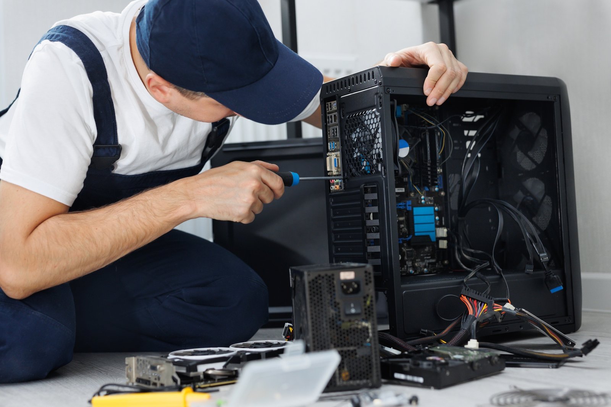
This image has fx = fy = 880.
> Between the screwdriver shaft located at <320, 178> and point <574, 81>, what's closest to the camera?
The screwdriver shaft located at <320, 178>.
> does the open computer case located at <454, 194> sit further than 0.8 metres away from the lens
Yes.
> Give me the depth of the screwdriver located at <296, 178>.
1.40 metres.
